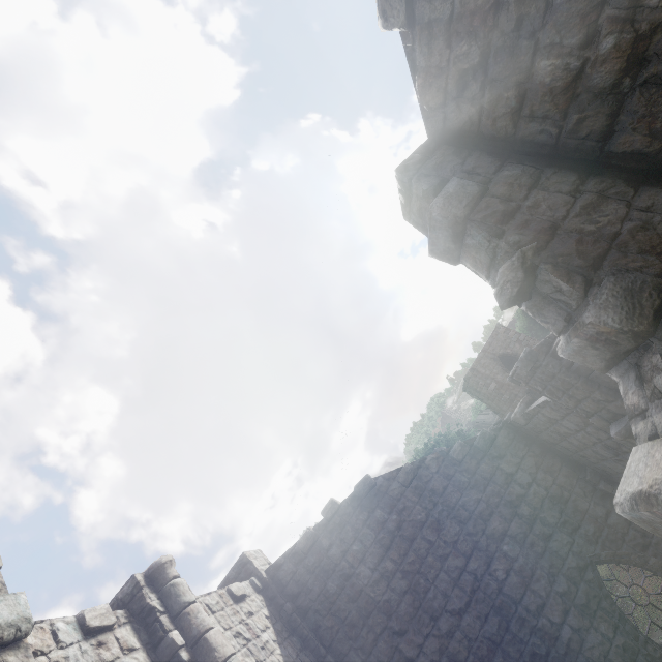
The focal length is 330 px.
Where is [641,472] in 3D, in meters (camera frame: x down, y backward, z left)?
(1.13, -2.65, -2.49)

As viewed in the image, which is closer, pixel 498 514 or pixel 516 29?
pixel 516 29

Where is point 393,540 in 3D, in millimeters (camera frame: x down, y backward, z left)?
(6432, -10164, -1922)

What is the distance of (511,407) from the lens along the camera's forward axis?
28312mm

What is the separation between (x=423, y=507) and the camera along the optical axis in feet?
34.2

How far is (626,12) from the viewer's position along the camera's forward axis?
9.34 ft

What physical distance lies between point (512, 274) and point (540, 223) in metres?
0.67

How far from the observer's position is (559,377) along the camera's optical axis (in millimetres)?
6734

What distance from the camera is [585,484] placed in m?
9.80

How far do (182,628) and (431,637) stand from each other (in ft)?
21.7

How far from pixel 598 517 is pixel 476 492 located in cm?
317

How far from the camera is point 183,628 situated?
6184 millimetres

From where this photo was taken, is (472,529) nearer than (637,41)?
No

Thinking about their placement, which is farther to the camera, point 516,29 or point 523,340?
point 523,340

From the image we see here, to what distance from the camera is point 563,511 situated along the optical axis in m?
9.57

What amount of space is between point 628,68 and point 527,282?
211 cm

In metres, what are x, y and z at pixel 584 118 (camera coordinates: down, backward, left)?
(-2.29, -3.57, -2.74)

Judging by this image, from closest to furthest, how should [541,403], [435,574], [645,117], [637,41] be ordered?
[637,41] → [645,117] → [541,403] → [435,574]

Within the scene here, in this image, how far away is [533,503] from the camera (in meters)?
9.84

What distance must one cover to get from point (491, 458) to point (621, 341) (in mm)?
9167

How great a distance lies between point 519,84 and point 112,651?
9.75 metres

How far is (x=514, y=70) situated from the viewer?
364 centimetres

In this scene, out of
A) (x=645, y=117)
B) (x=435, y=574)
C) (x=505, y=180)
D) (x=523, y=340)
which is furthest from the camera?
(x=523, y=340)
